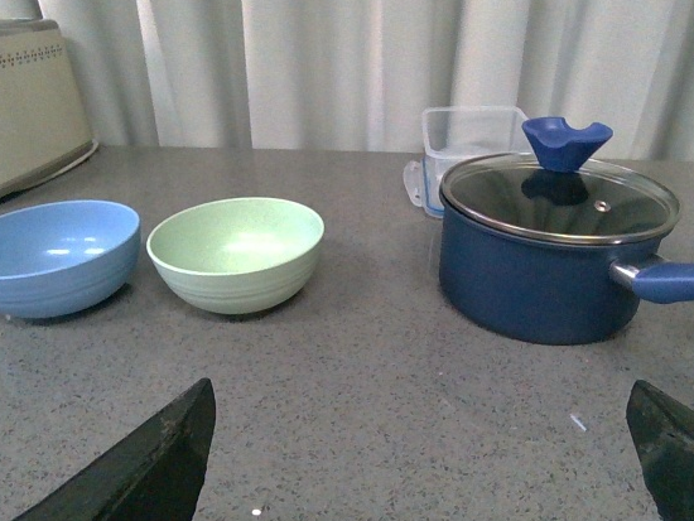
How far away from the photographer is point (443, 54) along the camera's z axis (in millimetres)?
711

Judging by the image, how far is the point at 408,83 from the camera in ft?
2.339

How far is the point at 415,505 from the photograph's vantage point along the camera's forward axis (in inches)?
9.60

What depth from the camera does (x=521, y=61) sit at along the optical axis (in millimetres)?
684

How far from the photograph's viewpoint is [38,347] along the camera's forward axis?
0.367 meters

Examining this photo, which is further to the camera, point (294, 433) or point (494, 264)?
point (494, 264)

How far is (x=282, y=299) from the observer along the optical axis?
15.01 inches

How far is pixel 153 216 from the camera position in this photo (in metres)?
0.571

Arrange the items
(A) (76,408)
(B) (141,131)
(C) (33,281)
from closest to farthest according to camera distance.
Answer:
1. (A) (76,408)
2. (C) (33,281)
3. (B) (141,131)

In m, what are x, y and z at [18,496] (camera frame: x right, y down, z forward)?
(-0.168, 0.121, 0.258)

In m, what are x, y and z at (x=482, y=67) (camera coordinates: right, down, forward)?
(0.185, -0.263, 0.685)

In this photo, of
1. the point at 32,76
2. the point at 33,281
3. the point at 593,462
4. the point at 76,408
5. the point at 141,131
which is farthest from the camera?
the point at 141,131

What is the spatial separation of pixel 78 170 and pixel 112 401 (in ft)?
1.659

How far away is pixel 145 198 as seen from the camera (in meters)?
0.623

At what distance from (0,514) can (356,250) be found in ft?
1.074

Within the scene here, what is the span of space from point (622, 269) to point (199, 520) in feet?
0.919

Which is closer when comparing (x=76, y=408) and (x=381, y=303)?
(x=76, y=408)

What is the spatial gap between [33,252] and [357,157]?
43.9 centimetres

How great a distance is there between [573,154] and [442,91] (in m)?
0.435

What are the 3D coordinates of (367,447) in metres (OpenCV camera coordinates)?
(0.012, 0.104, 0.276)

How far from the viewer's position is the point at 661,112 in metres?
0.721

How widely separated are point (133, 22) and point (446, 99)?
0.461 metres
